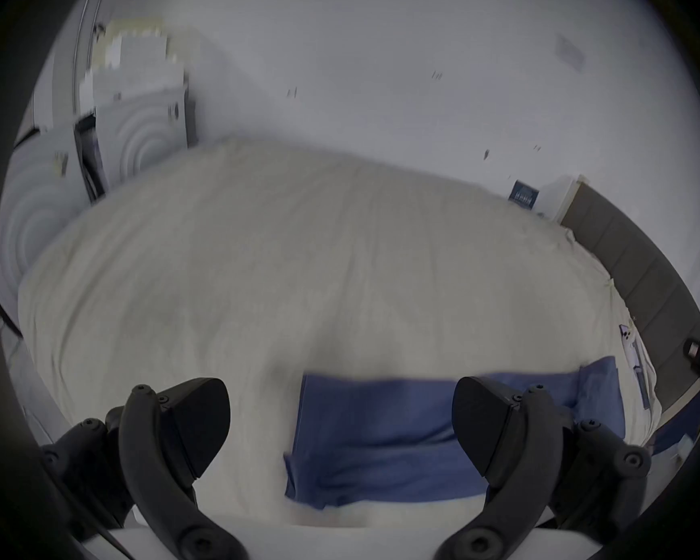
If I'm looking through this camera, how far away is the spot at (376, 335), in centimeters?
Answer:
29.8 centimeters.
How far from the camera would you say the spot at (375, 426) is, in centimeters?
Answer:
21.5 centimeters.
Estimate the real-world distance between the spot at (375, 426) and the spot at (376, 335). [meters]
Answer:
0.119 meters.
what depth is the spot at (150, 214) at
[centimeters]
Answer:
39.9 centimeters.
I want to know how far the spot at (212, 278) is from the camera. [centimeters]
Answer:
31.4 centimeters.
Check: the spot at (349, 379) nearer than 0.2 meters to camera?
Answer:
No.
